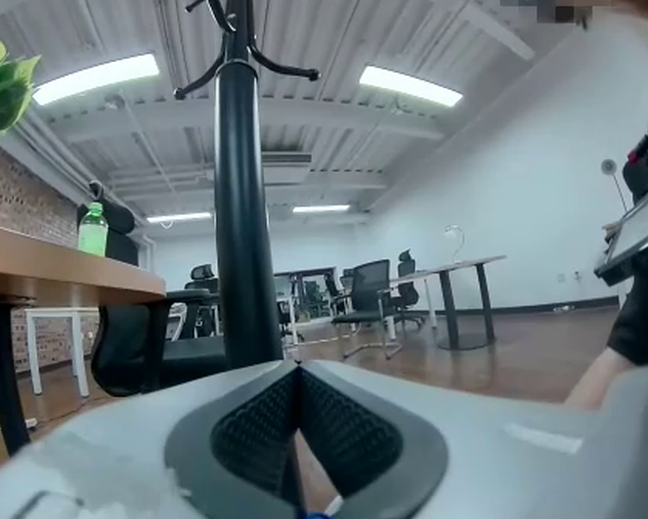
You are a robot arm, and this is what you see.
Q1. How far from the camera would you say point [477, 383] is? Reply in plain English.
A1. The camera sees point [477, 383] at a depth of 47.1 inches.

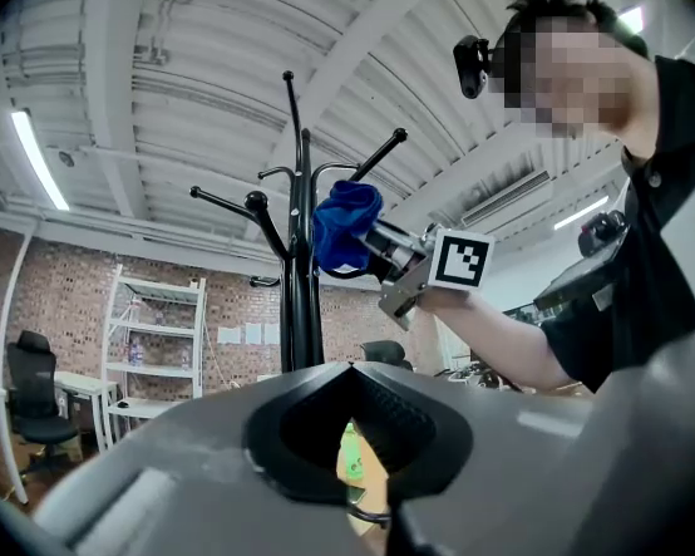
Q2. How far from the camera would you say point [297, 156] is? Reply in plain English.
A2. The camera sees point [297, 156] at a depth of 12.3 inches.

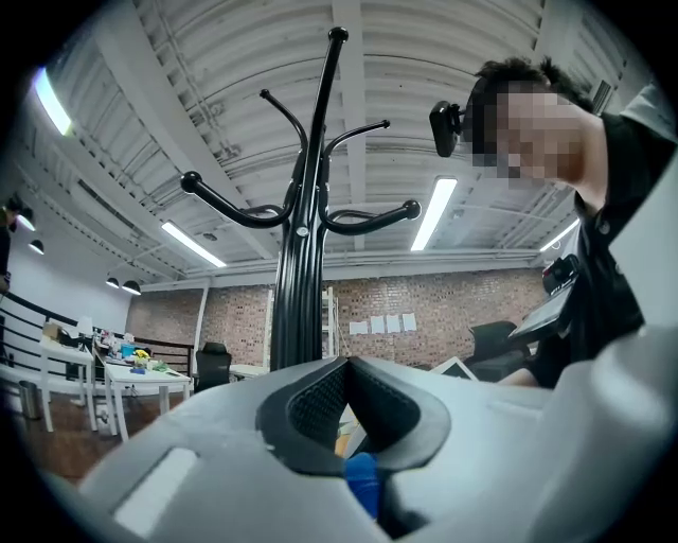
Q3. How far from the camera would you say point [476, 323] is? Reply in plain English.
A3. The camera sees point [476, 323] at a depth of 95.0 inches.

